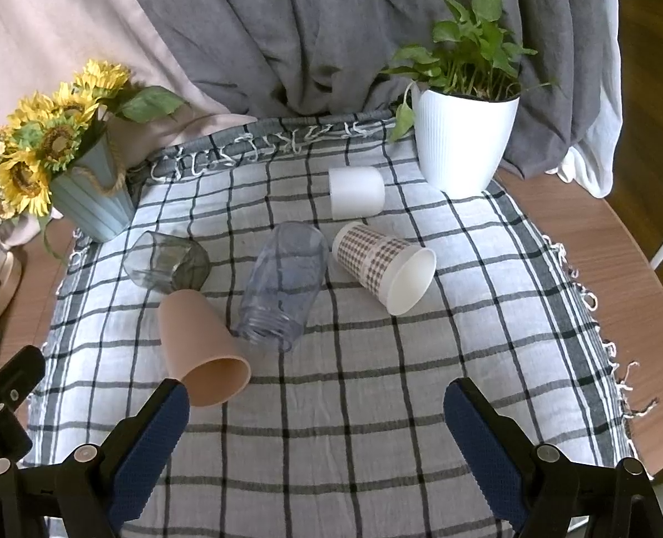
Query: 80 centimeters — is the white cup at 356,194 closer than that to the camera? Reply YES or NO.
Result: YES
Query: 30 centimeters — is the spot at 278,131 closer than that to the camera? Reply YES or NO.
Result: NO
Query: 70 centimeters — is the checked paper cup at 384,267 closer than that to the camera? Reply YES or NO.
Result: YES
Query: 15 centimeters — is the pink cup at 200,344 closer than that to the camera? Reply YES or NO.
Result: NO
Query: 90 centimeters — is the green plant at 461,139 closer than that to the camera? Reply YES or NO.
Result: YES
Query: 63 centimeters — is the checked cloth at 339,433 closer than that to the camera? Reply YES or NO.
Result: YES
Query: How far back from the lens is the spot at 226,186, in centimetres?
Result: 51.8
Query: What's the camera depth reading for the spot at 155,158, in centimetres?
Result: 53.7
